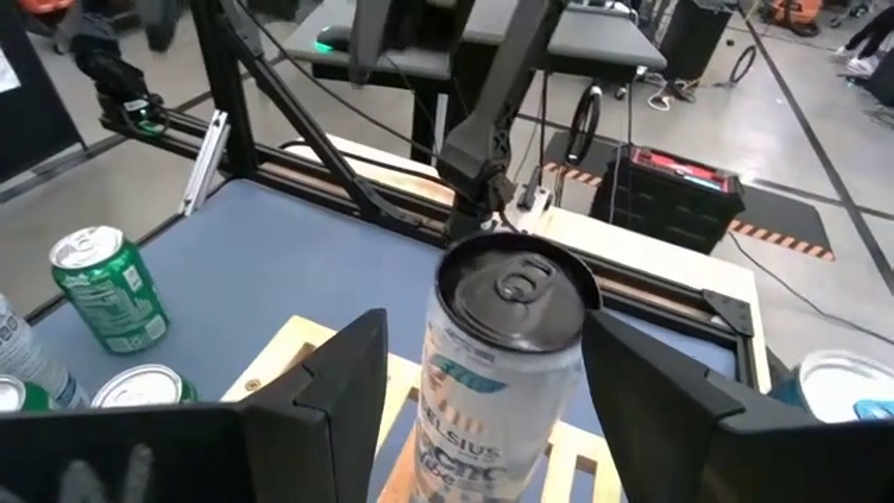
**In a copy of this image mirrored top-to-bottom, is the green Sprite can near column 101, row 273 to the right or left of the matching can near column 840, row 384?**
Left

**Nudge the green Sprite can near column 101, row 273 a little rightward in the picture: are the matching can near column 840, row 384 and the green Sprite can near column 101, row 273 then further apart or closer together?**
Closer together

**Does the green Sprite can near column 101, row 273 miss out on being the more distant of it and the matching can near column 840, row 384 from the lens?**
No

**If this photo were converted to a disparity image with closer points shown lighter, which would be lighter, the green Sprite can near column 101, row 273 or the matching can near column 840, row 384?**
The matching can

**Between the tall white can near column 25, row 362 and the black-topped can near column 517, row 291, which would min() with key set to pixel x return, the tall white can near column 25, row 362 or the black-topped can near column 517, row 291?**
The tall white can

